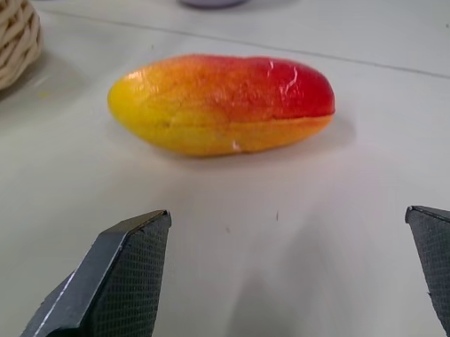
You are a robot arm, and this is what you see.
**Question:** Do you know how wide the mango at (221,104) is (centimetres)?
**Answer:** My estimate is 4.9 centimeters.

**Question:** Can u tell how long the mango at (221,104) is
Use centimetres.
**Answer:** close to 11.7 centimeters

**Question:** Along the viewing direction, how far away is the mango at (221,104) (centimetres)?
**Answer:** About 16.7 centimeters.

